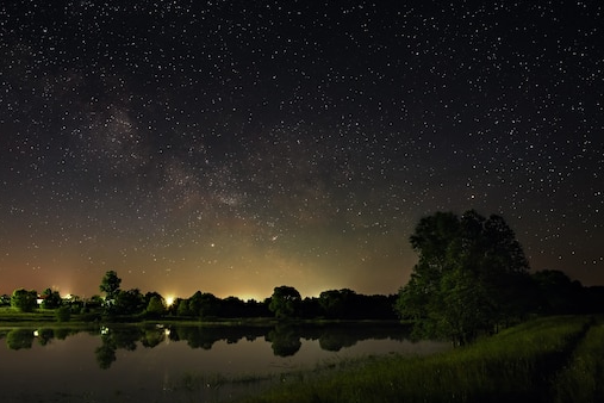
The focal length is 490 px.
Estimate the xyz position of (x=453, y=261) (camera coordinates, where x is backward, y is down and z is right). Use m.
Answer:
(-39.09, 4.74, 11.89)

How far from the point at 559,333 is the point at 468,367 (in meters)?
22.0

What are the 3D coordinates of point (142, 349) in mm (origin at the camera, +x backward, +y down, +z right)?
(-42272, 12768, -13730)

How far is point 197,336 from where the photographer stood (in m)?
61.9

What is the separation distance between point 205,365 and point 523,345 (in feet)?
64.5

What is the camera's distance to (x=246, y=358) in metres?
38.4

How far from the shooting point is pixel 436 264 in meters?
42.0

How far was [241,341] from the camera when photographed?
5604 centimetres

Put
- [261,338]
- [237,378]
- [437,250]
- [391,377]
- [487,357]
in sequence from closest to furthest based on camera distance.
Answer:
1. [391,377]
2. [487,357]
3. [237,378]
4. [437,250]
5. [261,338]

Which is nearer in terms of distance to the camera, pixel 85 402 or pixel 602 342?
pixel 85 402

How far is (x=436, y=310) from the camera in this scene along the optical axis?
37851mm

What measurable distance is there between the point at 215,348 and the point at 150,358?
11119 mm

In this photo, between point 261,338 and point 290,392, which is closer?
point 290,392

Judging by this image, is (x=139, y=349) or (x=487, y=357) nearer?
(x=487, y=357)

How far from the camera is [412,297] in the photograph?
4028 cm

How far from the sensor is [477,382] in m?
14.1

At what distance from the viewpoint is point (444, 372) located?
1675cm

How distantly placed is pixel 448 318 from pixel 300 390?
21.7 metres

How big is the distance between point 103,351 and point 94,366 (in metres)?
9.97

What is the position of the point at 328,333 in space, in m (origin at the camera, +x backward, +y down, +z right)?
(-73.44, 19.53, 3.86)

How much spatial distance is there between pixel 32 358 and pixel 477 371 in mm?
32167

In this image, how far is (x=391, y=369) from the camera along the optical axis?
2226 centimetres

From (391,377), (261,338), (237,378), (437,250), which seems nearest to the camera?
(391,377)
